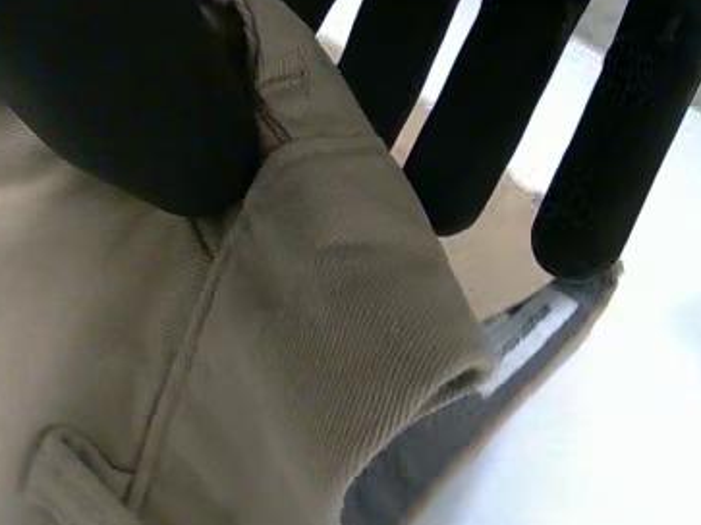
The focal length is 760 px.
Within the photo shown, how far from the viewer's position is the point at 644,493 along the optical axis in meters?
0.281

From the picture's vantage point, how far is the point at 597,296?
1.186 ft

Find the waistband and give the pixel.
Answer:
(309, 300)

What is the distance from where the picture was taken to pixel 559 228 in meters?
0.126

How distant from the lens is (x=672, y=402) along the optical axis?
32.6 centimetres

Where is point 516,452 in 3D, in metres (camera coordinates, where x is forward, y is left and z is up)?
(0.273, -0.059, -0.068)

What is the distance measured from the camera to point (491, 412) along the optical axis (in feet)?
0.906

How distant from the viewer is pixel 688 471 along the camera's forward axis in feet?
0.974

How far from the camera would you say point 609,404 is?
1.022ft

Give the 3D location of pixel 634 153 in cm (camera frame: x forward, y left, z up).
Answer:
(12.0, -4.5, 1.7)

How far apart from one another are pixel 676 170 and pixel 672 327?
0.192 metres

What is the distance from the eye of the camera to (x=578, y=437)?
0.290 meters
